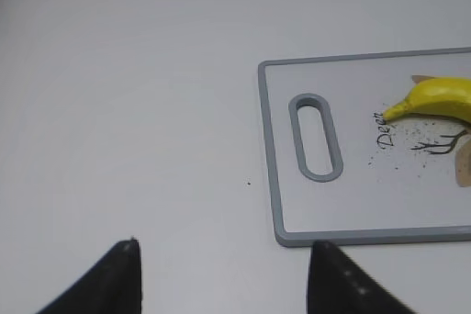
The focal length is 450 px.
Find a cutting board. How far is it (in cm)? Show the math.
Position in the image: (355, 178)
Endpoints: (266, 156), (465, 144)
Span in pixels = √((465 − 266)² + (156 − 144)²) = 199 px
Actual span ≈ 18.0 cm
Distance from the camera = focal length × actual span ÷ span in pixels = 450 × 18.0 ÷ 199 = 40.7 cm
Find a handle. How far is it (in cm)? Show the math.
Position in the image: (308, 99)
Endpoints: (293, 142), (335, 132)
Span in pixels = √((335 − 293)² + (142 − 132)²) = 43 px
Actual span ≈ 4.2 cm
Distance from the camera = focal length × actual span ÷ span in pixels = 450 × 4.2 ÷ 43 = 44.0 cm
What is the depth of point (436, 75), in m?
0.473
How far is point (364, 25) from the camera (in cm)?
54.3
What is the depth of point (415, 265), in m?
0.353
